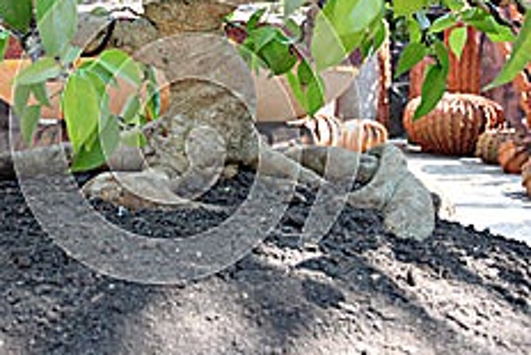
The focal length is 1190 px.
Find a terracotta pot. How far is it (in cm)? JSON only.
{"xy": [452, 124], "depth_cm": 396.5}
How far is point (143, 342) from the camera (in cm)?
79.4
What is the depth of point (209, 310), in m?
0.835
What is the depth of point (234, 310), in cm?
83.6
